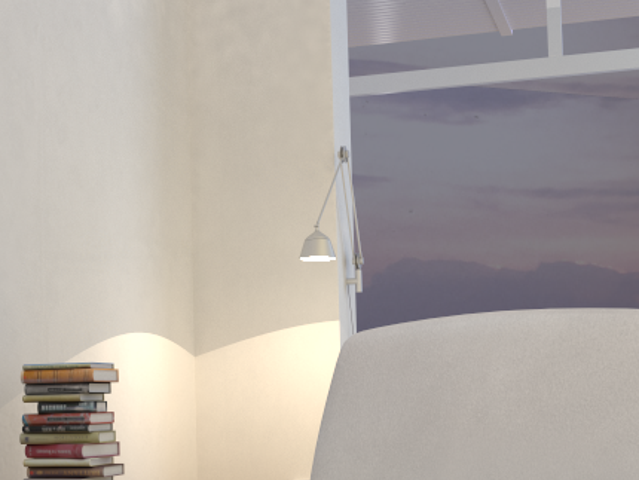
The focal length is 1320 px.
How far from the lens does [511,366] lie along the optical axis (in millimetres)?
2051

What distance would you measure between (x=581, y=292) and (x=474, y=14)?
18.0 ft

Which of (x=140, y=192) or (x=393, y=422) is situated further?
(x=140, y=192)

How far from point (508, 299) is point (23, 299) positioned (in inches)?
394

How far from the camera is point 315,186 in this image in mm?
6159

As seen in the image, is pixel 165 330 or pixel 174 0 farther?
pixel 174 0

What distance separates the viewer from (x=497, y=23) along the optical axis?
392 inches

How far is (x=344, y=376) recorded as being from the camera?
7.33ft

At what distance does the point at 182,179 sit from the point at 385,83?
2924 millimetres

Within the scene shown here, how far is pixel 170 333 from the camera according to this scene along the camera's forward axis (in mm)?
5920

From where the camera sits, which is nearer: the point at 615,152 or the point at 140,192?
the point at 140,192

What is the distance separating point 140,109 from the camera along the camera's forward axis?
18.8ft

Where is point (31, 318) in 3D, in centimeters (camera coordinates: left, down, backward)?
(102, 28, -460)

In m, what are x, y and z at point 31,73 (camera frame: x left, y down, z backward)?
(1.04, -0.60, -4.73)

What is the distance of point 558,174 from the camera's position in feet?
47.7

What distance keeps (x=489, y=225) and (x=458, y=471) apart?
12.2m

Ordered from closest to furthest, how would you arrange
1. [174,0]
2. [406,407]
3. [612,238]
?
[406,407]
[174,0]
[612,238]

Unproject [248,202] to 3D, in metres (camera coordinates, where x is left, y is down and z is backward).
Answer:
(0.34, -0.17, -6.23)

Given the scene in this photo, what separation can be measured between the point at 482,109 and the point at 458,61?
75cm

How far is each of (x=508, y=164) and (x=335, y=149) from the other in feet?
27.4

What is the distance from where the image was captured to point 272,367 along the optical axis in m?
6.12

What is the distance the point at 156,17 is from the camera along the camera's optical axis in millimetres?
6008

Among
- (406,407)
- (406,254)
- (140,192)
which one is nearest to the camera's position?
(406,407)
